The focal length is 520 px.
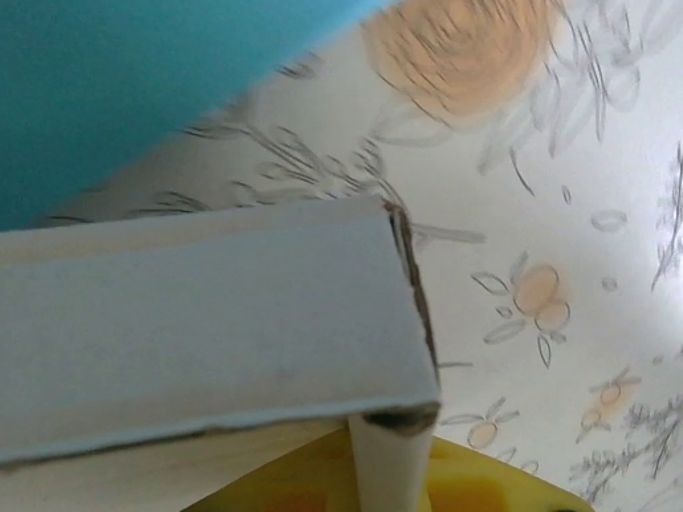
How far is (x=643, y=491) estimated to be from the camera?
0.529 ft

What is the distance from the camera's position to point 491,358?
0.13m

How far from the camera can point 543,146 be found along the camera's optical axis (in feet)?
0.36

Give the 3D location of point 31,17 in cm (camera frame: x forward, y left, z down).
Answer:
(6.9, 4.0, -3.0)

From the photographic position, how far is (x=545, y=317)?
0.416ft

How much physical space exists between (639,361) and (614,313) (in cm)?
2.1

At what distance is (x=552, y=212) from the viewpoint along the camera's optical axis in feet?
0.38

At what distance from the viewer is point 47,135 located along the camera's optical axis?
0.08 m

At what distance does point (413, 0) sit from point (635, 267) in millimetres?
87

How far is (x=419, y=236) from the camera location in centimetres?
11.1

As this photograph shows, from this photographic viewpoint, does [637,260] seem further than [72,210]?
Yes

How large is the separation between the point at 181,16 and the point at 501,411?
11.6cm

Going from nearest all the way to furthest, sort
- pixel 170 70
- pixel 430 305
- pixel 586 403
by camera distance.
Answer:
pixel 170 70 < pixel 430 305 < pixel 586 403

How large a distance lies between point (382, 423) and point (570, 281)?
9.5cm

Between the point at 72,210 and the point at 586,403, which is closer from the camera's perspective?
the point at 72,210

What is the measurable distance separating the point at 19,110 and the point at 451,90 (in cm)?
7.3

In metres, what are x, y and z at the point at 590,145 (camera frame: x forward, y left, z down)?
(0.113, -0.056, -0.025)

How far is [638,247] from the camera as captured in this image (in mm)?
126

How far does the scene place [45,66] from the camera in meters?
0.07

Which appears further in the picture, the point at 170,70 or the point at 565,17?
the point at 565,17

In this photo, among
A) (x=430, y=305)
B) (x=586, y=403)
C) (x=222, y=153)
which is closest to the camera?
(x=222, y=153)

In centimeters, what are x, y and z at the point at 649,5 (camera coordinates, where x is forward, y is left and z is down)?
(10.5, -6.5, -5.3)
